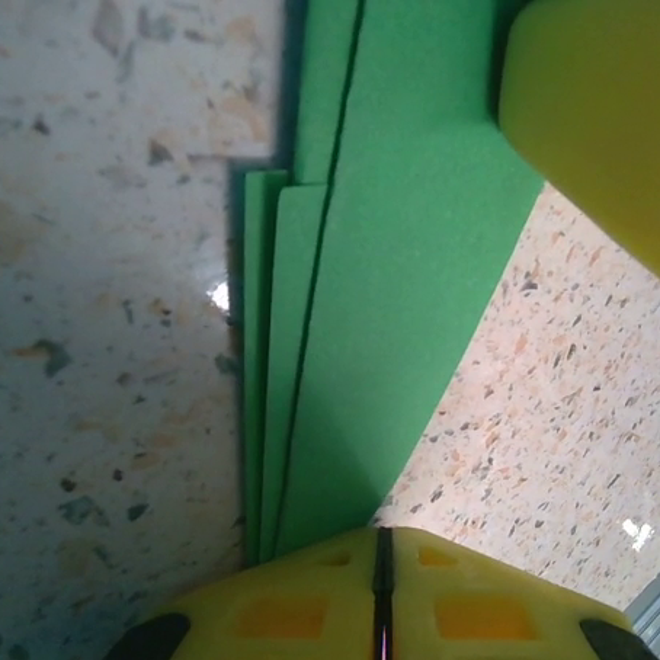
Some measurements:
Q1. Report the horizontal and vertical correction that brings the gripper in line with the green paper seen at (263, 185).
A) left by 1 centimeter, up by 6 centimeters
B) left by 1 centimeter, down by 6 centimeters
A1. A

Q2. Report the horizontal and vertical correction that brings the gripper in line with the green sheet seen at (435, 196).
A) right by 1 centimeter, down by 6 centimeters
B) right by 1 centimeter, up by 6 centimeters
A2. B

